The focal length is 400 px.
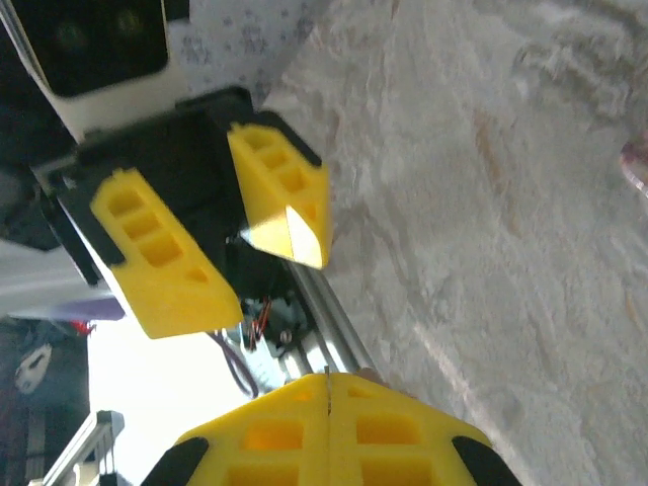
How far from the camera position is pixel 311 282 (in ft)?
1.443

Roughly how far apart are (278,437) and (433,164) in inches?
13.02

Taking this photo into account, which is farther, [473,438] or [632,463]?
[632,463]

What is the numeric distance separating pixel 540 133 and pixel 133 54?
0.952 feet

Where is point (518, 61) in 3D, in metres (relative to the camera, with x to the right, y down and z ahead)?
(0.162, -0.152, 0.329)

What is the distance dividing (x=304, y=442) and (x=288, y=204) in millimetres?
80

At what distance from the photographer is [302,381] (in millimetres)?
85

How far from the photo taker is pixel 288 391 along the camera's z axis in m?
0.081

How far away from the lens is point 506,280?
29.9 cm

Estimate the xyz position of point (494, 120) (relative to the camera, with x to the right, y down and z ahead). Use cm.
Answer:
(14.3, -10.3, 33.3)

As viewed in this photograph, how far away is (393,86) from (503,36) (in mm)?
115

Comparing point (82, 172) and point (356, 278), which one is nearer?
point (82, 172)

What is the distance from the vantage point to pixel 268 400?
0.253 ft

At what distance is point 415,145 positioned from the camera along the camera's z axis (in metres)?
0.384

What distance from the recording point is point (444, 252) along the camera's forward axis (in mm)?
339

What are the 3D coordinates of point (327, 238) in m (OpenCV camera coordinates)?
(0.000, -0.001, 0.130)

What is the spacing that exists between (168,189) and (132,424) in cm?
65.6

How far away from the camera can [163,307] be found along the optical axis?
0.399 ft

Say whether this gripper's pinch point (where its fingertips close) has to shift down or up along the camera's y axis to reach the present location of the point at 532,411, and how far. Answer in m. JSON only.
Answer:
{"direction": "down", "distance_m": 0.080}

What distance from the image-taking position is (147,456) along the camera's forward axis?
60.6cm

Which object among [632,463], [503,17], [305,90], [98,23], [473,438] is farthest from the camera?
[305,90]

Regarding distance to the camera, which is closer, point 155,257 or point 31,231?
point 155,257

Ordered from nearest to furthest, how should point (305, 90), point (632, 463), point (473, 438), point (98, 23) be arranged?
1. point (473, 438)
2. point (98, 23)
3. point (632, 463)
4. point (305, 90)

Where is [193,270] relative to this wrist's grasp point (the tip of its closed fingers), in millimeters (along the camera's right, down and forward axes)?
(-42, -27, 30)

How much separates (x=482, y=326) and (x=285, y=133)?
23.4 cm

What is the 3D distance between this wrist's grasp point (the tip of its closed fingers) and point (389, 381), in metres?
0.276

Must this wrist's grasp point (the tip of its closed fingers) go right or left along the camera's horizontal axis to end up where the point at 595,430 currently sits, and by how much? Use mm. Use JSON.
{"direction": "right", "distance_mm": 166}
